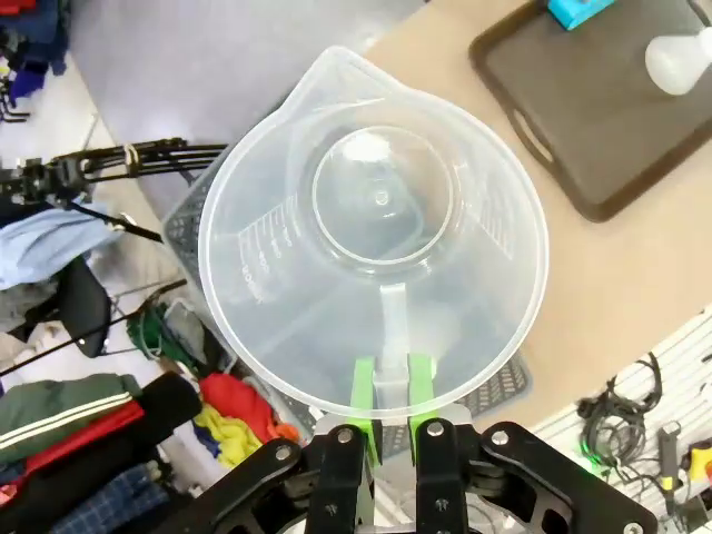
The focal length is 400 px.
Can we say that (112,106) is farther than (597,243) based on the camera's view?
Yes

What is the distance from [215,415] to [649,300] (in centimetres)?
165.9

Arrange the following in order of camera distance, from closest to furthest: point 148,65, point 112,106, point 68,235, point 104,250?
point 68,235
point 148,65
point 112,106
point 104,250

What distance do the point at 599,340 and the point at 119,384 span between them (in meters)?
1.308

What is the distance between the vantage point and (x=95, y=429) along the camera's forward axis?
1006mm

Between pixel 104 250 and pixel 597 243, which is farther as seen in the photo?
pixel 104 250

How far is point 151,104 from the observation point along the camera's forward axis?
65.09 inches

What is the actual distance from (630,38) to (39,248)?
1.977 metres

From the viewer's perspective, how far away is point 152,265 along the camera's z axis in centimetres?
183.9

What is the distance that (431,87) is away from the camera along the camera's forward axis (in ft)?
1.639

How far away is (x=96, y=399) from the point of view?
3.356 feet

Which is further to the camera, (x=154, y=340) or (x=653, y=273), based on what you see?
(x=154, y=340)

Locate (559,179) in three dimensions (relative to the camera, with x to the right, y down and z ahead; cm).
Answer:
(25.2, -11.8, 45.9)

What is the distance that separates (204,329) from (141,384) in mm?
712

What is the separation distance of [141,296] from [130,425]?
0.795 metres

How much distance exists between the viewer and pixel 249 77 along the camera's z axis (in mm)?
1486

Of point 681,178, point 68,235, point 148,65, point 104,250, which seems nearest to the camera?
point 681,178

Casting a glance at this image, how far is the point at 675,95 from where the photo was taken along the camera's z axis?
1.290ft

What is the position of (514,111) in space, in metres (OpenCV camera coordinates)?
(0.197, -0.205, 0.460)

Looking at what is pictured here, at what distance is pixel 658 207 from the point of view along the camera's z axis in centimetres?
44.7

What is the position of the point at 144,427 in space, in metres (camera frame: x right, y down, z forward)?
(-0.770, 0.553, 1.235)

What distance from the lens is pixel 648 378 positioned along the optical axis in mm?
625

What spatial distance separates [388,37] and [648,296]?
0.521 metres
